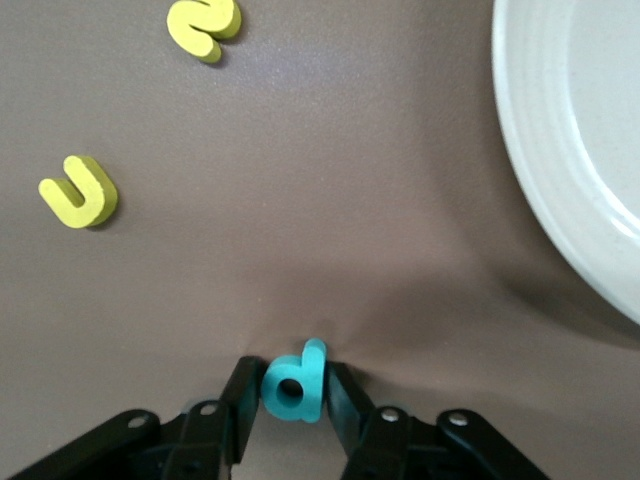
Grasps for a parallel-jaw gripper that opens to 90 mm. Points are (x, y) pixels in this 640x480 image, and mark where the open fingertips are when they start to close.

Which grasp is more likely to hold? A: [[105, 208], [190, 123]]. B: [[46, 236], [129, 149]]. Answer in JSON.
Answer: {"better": "B", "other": "finger_hits_object"}

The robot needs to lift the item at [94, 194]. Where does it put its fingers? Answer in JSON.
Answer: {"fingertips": [[49, 229], [125, 158]]}

